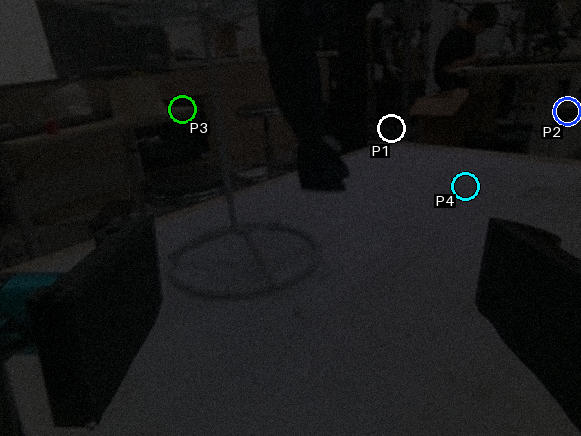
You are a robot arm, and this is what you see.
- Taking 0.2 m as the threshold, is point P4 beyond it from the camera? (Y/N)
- Y
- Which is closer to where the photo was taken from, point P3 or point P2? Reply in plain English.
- Point P3 is closest.
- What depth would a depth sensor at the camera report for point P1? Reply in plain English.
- The camera is 3.65 m from point P1.
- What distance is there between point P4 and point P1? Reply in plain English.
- roughly 3.32 m
